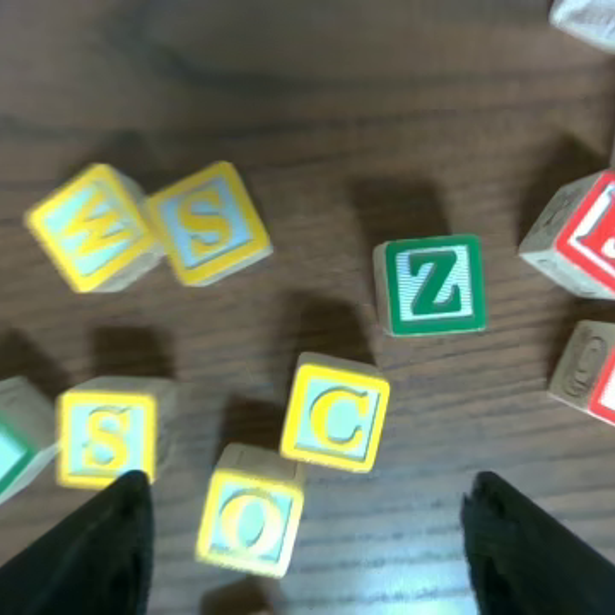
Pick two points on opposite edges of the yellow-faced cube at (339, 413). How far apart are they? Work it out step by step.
True size ≈ 3.0 cm
Opposite edges: (288, 403), (384, 423)
Size in the image = √((384 - 288)² + (423 - 403)²) = 98 px
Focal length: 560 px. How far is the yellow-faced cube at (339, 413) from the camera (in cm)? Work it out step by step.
Depth = focal length × true size / size in the image = 560 × 3.0 / 98 = 17.1 cm
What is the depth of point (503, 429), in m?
0.20
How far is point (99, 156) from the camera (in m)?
0.20
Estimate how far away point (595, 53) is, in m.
0.20
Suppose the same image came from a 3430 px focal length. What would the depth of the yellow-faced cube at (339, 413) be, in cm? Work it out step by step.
Depth = focal length × true size / size in the image = 3430 × 3.0 / 98 = 105.0 cm
